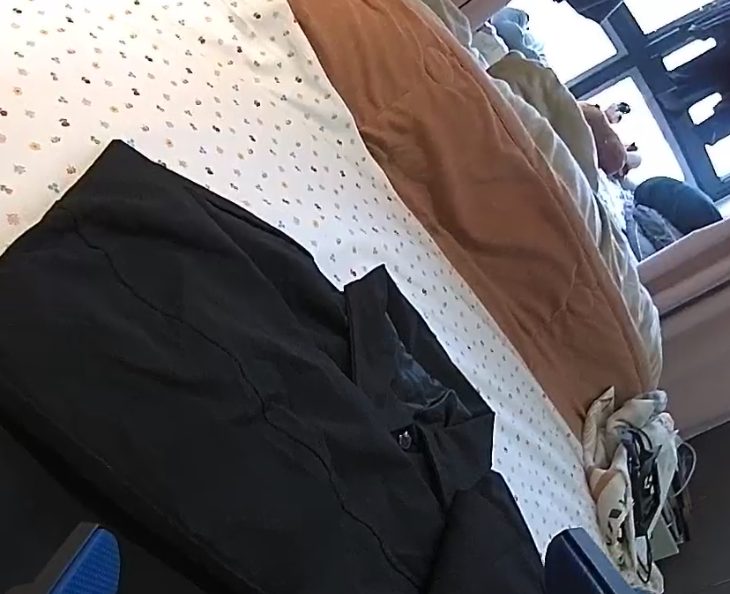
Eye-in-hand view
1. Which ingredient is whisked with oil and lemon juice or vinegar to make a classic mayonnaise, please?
Egg yolk
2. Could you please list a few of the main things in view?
Black garment, patterned sheet, brown blanket, window, cables
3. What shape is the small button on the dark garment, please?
Round
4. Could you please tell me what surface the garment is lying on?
It is lying on what looks like a bed with a white sheet covered in small printed motifs.
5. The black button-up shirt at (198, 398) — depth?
Approximately 22 cm.
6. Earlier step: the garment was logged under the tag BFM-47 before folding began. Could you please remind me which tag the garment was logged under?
BFM-47
